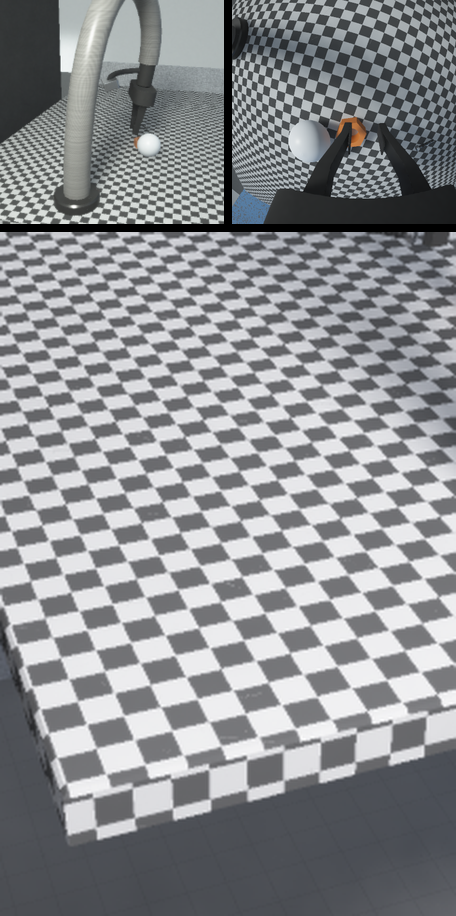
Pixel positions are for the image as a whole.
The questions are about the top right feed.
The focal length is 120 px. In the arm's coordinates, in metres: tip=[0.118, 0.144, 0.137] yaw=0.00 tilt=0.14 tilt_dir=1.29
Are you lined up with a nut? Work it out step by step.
Nut: pixel (356, 126)
Spot straight below the gripper: (362, 116)
Offset right in the picture: about -0.009 m
Offset up in the picture: about -0.006 m
Picture right, in the arm's axes = (cos(yaw), sin(yaw)) = (cos(0.00), sin(0.00)) = (1.000, 0.000)
Picture up, in the arm's axes = (-sin(yaw), cos(yaw)) = (0.000, 1.000)
Move = offset right * picture right + offset up * picture up = -0.009 * (1.000, 0.000) + (-0.006) * (0.000, 1.000) = (-0.009, -0.006) m
Goal = tip + move = (0.118, 0.144) + (-0.009, -0.006) = (0.109, 0.138) m
Length of the move = sqrt((-0.009)^2 + (-0.006)^2) = 0.011 m
Lined up (within 0.02 m)? 0.011 < 0.02, so yes
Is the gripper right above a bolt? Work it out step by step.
Bolt: pixel (422, 145)
Spot straight below the gripper: (362, 116)
Offset right in the picture: about 0.115 m
Offset up in the picture: about -0.056 m
Picture right, in the arm's axes = (cos(yaw), sin(yaw)) = (cos(0.00), sin(0.00)) = (1.000, 0.000)
Picture up, in the arm's axes = (-sin(yaw), cos(yaw)) = (0.000, 1.000)
Move = offset right * picture right + offset up * picture up = 0.115 * (1.000, 0.000) + (-0.056) * (0.000, 1.000) = (0.115, -0.056) m
Goal = tip + move = (0.118, 0.144) + (0.115, -0.056) = (0.233, 0.088) m
Length of the move = sqrt(0.115^2 + (-0.056)^2) = 0.128 m
Lined up (within 0.02 m)? 0.128 >= 0.02, so no
